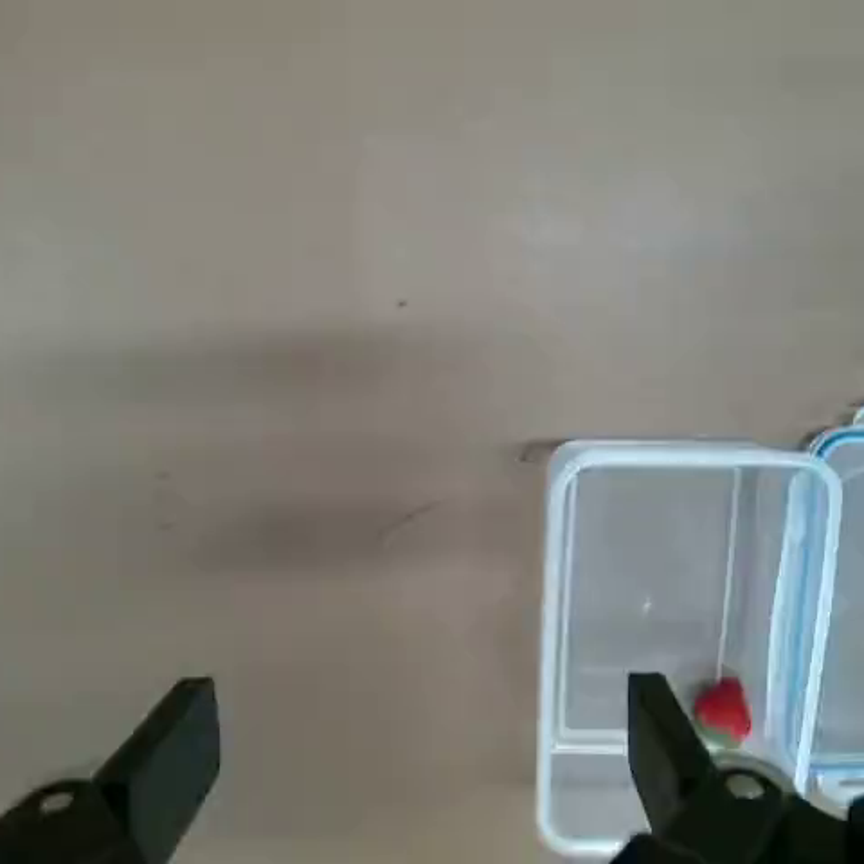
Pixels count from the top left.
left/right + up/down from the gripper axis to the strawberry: 149 mm right, 125 mm down
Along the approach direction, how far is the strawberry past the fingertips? roughly 213 mm
